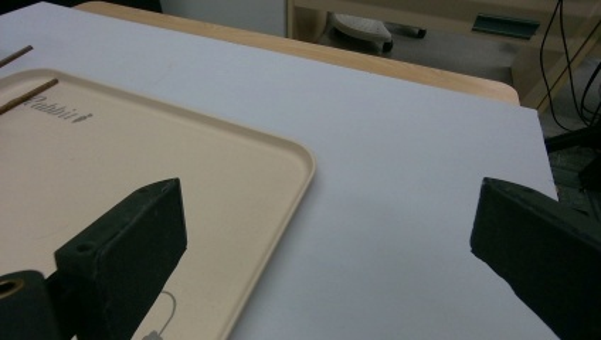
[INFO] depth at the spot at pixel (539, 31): 1133 mm
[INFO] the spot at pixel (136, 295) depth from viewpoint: 69 mm
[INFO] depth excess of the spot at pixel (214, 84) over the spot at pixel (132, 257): 308 mm
